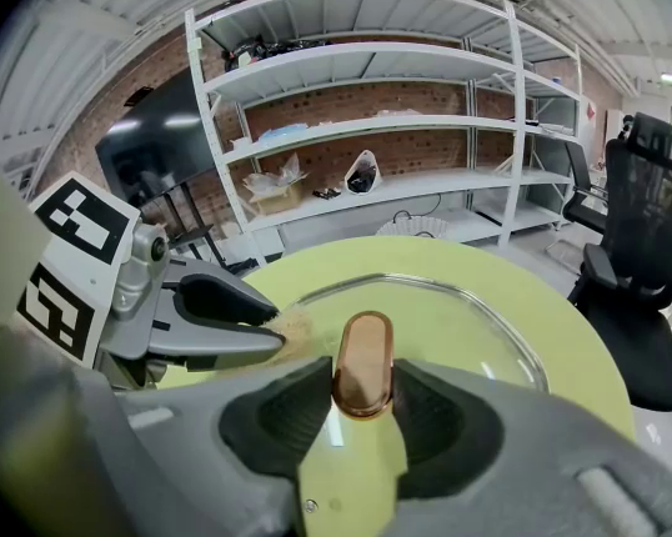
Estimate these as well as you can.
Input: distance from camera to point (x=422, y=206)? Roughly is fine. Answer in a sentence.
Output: That's 1726 mm.
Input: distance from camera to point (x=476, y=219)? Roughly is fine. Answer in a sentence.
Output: That's 1461 mm.
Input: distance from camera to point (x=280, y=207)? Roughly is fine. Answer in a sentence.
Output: That's 1166 mm.
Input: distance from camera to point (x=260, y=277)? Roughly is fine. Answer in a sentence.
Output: That's 368 mm.
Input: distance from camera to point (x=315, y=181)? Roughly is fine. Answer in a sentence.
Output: That's 1611 mm.
